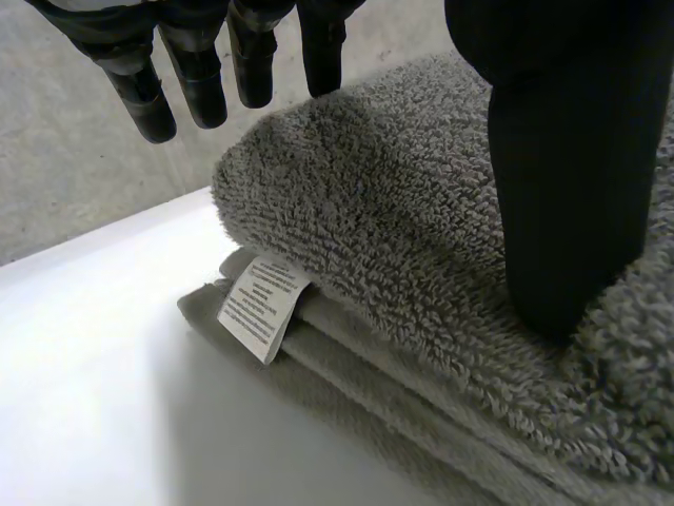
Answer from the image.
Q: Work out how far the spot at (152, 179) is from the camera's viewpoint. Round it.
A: 0.59 m.
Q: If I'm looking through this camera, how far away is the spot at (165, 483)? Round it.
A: 0.24 m.
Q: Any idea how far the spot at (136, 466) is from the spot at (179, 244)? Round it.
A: 0.28 m.
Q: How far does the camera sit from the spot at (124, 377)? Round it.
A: 0.31 m.
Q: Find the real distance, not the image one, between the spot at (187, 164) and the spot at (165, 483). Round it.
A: 0.47 m.
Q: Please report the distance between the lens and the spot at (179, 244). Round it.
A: 0.48 m.
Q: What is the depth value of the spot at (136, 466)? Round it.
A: 0.25 m.
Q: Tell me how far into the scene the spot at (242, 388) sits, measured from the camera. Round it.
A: 0.29 m.
